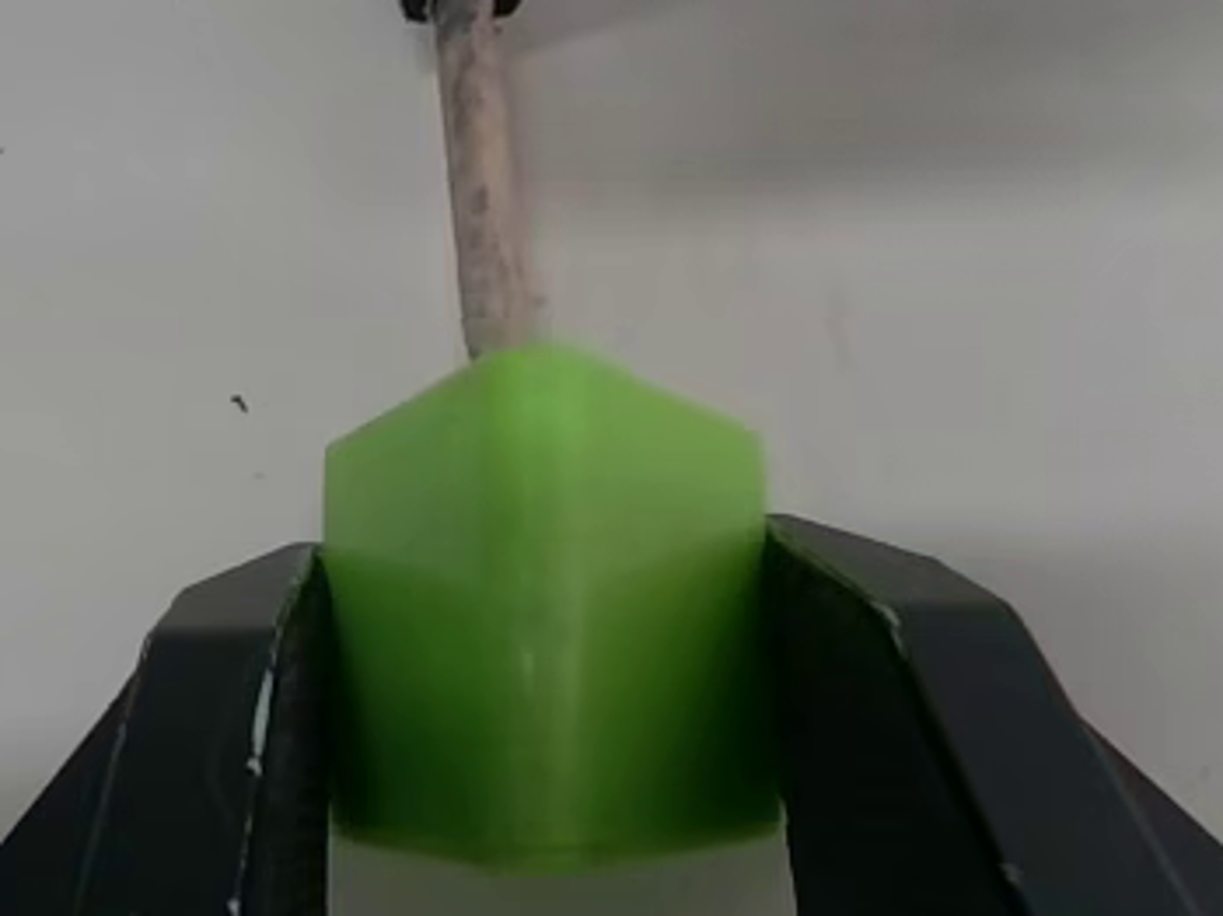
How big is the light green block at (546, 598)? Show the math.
Real size: about 3.1 cm
Opposite edges: (536, 348), (558, 865)
Size in the image = sqrt((558 - 536)^2 + (865 - 348)^2) = 517 px
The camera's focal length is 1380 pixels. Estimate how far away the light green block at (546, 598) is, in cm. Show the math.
Depth = focal length * real size / size in the image = 1380 * 3.1 / 517 = 8.3 cm
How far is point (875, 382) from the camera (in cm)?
10.3
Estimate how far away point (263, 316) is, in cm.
11.1
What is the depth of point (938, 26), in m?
0.112
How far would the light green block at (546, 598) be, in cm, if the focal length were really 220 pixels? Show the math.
Depth = focal length * real size / size in the image = 220 * 3.1 / 517 = 1.3 cm
